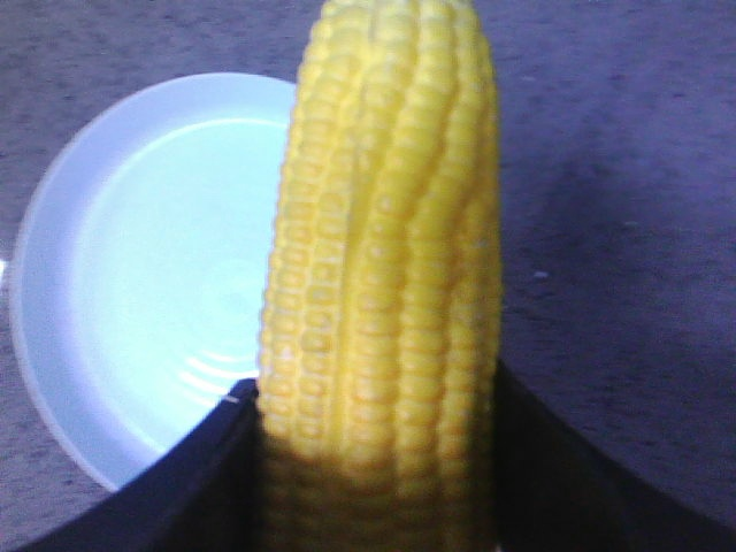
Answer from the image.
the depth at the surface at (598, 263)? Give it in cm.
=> 22.3cm.
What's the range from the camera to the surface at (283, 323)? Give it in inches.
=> 3.7in.
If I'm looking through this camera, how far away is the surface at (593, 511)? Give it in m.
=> 0.068m.
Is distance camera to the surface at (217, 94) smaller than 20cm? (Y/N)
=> N.
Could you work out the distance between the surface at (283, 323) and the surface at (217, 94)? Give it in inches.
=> 7.4in.
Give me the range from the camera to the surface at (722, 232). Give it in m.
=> 0.217m.
